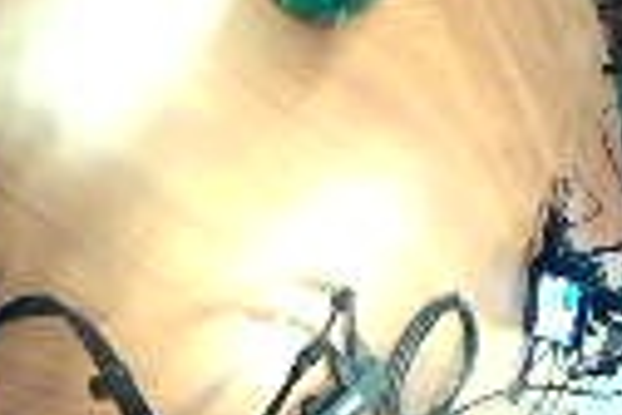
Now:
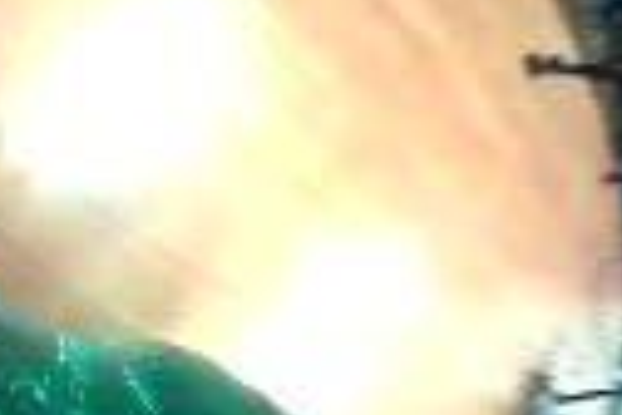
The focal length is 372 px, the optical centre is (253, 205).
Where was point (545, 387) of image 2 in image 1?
[561, 226]
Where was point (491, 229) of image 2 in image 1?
[496, 17]
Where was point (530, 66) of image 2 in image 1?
out of view
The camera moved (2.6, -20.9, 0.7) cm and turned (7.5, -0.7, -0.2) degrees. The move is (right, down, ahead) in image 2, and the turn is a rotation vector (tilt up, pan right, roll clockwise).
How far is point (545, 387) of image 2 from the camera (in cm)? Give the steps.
In image 1: (561, 226)
Lens distortion: too large to triangulate
Estimated depth ≈ 50.2 cm
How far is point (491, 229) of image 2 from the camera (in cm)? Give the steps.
In image 1: (496, 17)
Lens distortion: too large to triangulate
Estimated depth ≈ 39.1 cm
